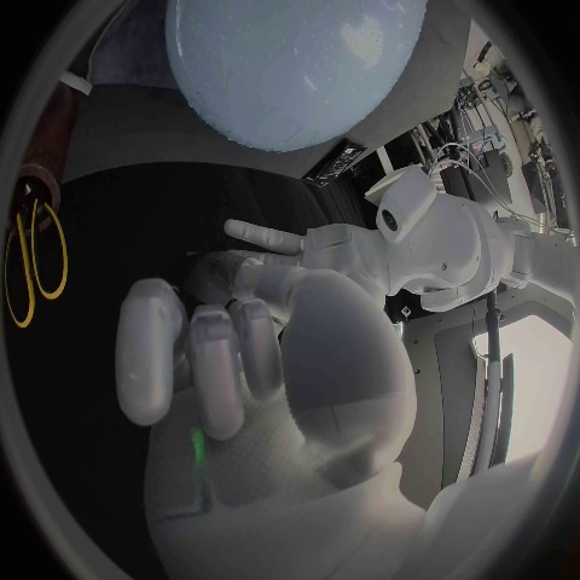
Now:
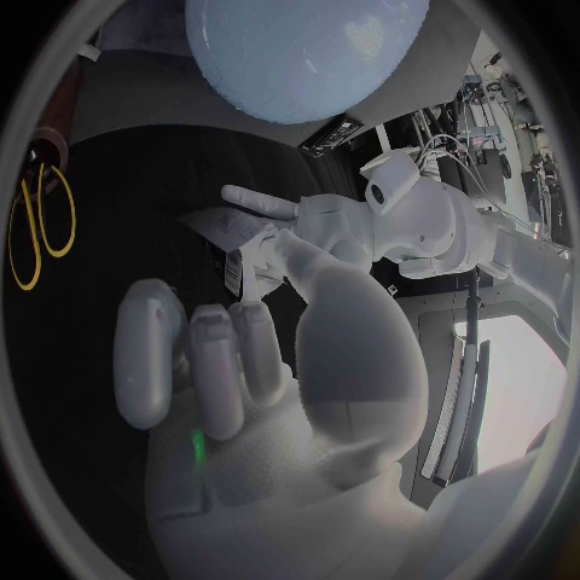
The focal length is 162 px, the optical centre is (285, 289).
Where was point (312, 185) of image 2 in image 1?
[320, 219]
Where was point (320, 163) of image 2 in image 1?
[326, 194]
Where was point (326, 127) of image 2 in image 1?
[329, 155]
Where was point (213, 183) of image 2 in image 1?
[217, 224]
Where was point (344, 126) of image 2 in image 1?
[347, 152]
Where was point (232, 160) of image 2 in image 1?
[238, 197]
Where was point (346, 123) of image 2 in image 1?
[348, 149]
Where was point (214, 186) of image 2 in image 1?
[218, 227]
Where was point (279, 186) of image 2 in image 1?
[286, 220]
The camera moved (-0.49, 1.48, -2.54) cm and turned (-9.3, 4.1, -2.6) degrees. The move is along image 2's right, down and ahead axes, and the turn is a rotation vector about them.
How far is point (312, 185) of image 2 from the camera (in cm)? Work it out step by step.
Same point in image 1: (320, 219)
Lens distortion: too large to triangulate
Depth by eye ≈ 123.7 cm
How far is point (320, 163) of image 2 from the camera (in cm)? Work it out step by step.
Same point in image 1: (326, 194)
Lens distortion: too large to triangulate
Depth by eye ≈ 142.3 cm
